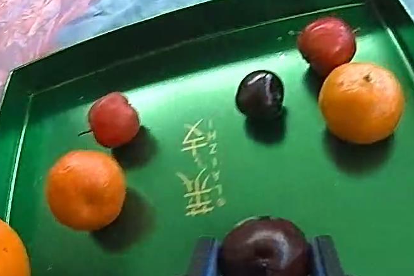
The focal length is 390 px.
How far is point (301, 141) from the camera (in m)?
0.219
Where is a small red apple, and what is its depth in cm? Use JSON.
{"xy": [112, 118], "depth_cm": 21.9}
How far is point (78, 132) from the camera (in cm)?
25.5
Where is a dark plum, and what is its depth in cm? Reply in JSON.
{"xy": [266, 256], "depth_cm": 10.5}
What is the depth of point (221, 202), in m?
0.208
